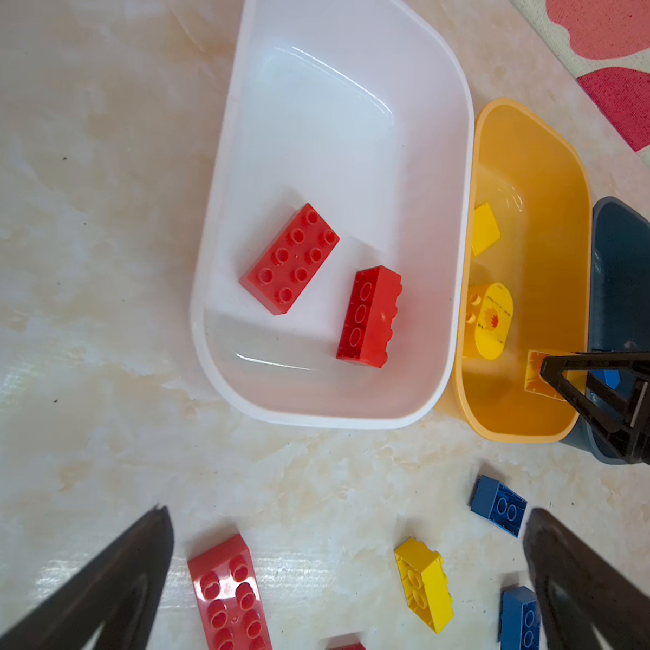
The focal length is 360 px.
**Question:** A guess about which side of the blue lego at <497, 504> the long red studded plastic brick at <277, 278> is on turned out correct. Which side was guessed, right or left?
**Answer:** left

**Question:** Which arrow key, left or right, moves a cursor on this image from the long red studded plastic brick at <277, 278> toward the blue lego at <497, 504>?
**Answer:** right

